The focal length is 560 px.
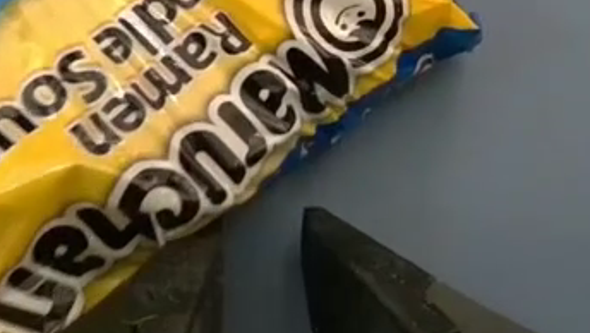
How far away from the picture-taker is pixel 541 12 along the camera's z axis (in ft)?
0.446

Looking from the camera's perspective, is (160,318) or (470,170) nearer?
(160,318)

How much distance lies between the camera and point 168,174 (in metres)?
0.084

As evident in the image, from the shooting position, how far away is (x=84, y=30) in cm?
8.3

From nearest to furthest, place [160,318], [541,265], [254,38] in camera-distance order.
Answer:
1. [160,318]
2. [254,38]
3. [541,265]

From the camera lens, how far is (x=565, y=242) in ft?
0.398

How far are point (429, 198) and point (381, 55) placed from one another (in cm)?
3.6

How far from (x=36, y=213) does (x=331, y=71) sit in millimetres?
53

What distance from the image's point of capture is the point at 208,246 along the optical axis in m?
0.086

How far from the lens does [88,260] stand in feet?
0.273

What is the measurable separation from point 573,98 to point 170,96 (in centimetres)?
9.2

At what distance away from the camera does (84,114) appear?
8.1 centimetres

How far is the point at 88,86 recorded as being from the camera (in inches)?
3.24

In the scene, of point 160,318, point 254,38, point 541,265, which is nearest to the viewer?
point 160,318

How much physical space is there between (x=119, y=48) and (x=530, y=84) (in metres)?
0.092

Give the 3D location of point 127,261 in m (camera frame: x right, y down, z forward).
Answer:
(-0.026, 0.015, 0.086)

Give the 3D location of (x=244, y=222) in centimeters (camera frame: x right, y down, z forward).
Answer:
(-1.1, 1.1, 11.5)

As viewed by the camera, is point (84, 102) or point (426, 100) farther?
point (426, 100)

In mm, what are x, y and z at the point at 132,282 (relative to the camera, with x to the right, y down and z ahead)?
(-21, 15, 72)

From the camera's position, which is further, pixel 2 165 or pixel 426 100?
pixel 426 100

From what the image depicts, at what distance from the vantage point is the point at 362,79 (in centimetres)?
9.8

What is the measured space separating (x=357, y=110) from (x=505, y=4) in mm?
56

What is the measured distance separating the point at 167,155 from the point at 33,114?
2.1 cm
